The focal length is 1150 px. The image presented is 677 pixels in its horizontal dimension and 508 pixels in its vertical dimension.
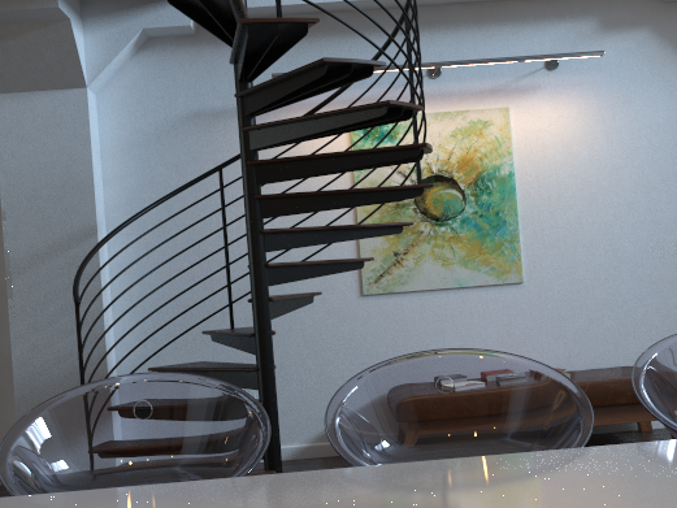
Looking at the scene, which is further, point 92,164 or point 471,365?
point 92,164

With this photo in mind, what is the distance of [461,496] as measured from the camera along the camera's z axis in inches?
65.3

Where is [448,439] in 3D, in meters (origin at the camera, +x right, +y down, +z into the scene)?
(0.24, 0.40, 2.45)

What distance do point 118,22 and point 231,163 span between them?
47.8 inches

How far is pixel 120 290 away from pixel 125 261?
19 cm

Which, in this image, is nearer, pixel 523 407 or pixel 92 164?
pixel 523 407

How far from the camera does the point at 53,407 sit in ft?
7.93

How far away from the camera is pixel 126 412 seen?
8.15ft

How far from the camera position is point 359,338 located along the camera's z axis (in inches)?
306

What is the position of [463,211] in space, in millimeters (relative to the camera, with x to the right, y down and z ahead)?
(847, -291, 7797)

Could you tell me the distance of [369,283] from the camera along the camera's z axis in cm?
777

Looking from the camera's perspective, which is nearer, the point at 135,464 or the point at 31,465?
the point at 31,465

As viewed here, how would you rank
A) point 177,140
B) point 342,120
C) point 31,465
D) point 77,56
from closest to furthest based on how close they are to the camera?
point 31,465, point 342,120, point 77,56, point 177,140

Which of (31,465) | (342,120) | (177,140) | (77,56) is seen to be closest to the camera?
(31,465)

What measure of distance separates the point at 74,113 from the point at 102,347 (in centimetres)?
152

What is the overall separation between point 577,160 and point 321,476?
6208 millimetres

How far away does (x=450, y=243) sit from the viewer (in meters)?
7.79

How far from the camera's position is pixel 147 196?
25.5ft

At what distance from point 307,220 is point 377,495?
610 centimetres

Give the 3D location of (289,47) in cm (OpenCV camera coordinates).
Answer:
(-24, -102, 571)

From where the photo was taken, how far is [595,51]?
298 inches

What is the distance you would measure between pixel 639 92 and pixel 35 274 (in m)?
4.21

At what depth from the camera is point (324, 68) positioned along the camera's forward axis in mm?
5507
